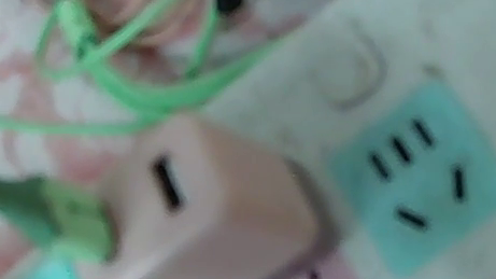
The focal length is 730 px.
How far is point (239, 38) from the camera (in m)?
0.222
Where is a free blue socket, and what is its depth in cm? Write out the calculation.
Pixel: (421, 177)
Edge pixels: (356, 221), (483, 131)
Size in the image = √((483 - 356)² + (221 - 131)²) = 156 px
Actual size ≈ 3.5 cm
Depth = focal length · actual size / size in the image = 730 · 3.5 / 156 = 16.4 cm
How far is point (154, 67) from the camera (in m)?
0.232
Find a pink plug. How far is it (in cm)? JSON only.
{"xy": [203, 214], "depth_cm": 12.7}
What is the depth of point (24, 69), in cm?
25.7
